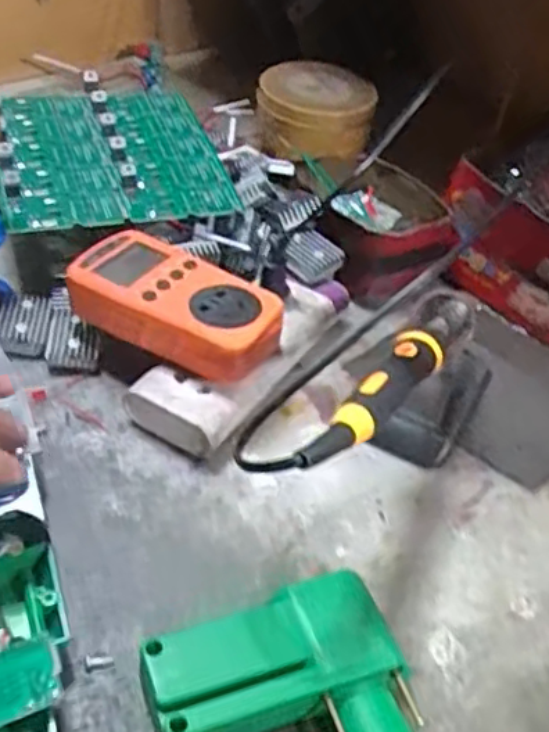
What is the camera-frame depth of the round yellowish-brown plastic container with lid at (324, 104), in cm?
66.7
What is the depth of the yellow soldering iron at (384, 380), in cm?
38.1
